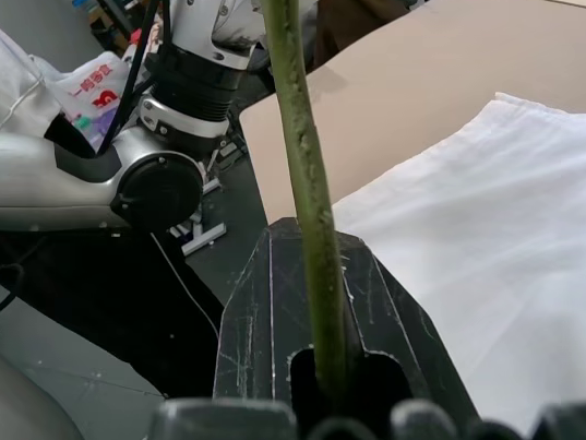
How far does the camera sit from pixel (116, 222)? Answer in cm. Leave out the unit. 31.1
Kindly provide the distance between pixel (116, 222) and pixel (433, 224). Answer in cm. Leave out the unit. 24.6
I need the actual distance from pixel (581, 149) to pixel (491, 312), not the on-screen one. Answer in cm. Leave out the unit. 15.8
